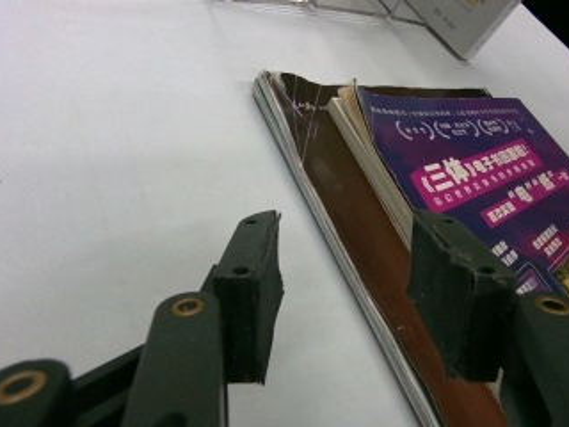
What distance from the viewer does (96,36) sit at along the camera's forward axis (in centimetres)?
19.7

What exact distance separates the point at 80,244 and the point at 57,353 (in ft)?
0.12

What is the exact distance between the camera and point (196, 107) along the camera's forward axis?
0.19 m

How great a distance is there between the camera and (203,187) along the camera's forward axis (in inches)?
6.56

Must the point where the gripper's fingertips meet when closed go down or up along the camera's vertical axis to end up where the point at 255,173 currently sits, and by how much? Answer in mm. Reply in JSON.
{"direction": "up", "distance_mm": 26}

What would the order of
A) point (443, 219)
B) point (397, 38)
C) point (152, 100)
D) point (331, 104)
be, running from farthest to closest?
point (397, 38) > point (331, 104) > point (152, 100) > point (443, 219)

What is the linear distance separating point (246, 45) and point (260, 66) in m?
0.02

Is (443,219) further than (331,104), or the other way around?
(331,104)

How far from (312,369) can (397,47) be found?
0.869ft

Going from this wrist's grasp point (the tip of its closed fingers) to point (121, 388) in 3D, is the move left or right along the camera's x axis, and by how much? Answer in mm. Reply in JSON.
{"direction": "left", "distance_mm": 45}

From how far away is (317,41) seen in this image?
0.873 ft

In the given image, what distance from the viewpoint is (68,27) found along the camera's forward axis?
0.636 feet

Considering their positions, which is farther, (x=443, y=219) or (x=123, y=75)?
(x=123, y=75)

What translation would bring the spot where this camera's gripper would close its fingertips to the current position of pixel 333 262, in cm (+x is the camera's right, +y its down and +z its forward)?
(0.3, 1.4, 5.5)

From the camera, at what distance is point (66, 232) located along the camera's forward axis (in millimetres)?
137

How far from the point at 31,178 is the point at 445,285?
5.64 inches

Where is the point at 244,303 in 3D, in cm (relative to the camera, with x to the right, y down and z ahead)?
(-0.7, 1.7, 7.4)

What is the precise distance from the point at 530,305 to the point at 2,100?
19.0 cm

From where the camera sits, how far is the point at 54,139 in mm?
156

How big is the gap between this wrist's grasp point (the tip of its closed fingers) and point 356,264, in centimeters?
5.0

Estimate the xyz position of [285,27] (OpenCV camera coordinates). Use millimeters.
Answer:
(1, -126, 262)

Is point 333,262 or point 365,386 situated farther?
point 333,262

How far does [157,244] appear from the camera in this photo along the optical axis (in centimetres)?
14.6

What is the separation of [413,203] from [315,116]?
7.3cm

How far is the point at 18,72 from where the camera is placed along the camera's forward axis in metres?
0.17

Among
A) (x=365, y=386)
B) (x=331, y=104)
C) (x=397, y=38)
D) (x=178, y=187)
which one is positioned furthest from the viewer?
(x=397, y=38)

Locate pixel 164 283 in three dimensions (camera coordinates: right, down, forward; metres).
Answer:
(-0.042, 0.025, 0.138)
